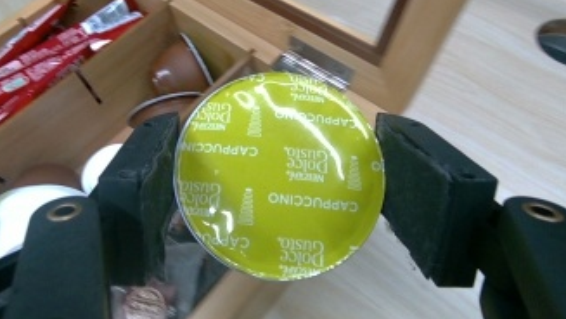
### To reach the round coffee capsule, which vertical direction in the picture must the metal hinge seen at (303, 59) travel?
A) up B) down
B) down

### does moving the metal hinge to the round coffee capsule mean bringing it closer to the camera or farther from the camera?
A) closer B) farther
A) closer

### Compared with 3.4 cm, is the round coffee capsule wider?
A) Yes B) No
A) Yes

